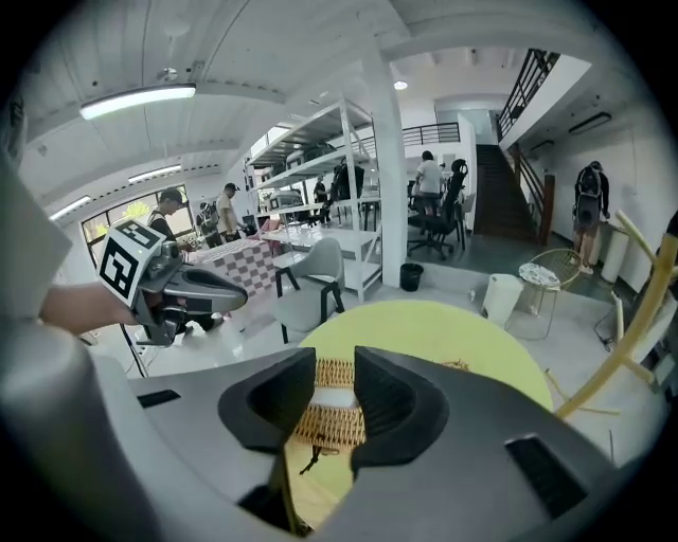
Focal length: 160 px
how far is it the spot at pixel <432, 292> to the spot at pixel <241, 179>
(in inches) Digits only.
238.2

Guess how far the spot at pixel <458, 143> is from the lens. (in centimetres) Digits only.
407.6

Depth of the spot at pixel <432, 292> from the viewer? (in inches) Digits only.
65.0

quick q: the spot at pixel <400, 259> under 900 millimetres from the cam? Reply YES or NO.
NO

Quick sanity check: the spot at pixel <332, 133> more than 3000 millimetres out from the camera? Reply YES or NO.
NO

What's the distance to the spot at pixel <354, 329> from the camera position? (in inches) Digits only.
17.2

